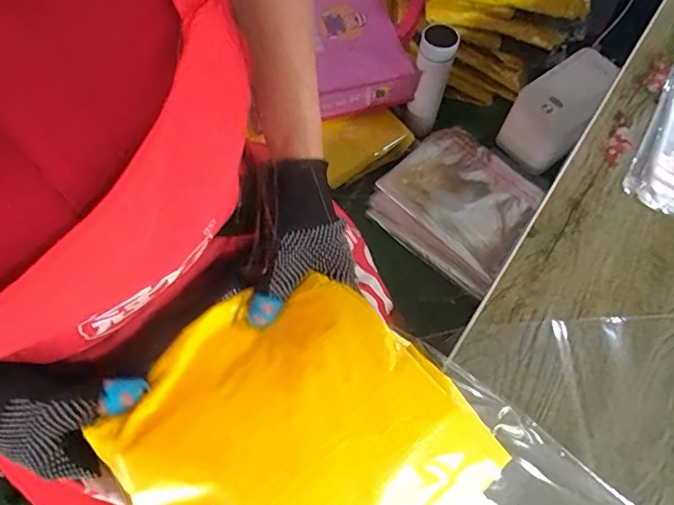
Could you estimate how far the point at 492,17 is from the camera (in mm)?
858

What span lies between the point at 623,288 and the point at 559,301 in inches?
2.26

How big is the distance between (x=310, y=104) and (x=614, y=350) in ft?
0.979

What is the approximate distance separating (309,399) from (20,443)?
183mm

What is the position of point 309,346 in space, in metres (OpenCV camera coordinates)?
(-0.018, 0.061, 0.330)

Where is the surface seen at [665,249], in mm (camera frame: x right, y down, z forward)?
(280, -2, 434)

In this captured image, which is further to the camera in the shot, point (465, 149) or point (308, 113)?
point (465, 149)

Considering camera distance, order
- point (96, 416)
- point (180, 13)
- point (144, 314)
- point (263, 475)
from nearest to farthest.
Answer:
1. point (180, 13)
2. point (263, 475)
3. point (96, 416)
4. point (144, 314)

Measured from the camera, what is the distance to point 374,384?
0.311m

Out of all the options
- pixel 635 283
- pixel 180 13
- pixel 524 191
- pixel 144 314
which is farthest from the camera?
pixel 524 191

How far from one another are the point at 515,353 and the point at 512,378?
1.8cm

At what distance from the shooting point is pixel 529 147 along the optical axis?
0.981 meters

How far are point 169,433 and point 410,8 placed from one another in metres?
0.846

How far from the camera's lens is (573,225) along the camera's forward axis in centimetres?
44.4

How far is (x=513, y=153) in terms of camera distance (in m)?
1.000

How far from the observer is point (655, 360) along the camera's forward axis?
15.28 inches

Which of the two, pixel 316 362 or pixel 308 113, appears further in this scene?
pixel 308 113

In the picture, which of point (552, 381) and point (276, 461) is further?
point (552, 381)

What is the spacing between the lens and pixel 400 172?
947 millimetres

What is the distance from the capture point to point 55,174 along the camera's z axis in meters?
0.207

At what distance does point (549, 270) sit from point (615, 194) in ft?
0.338

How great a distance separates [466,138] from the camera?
100.8 centimetres

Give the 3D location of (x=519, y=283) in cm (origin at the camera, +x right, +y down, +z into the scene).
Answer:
(14.7, 2.5, 41.3)
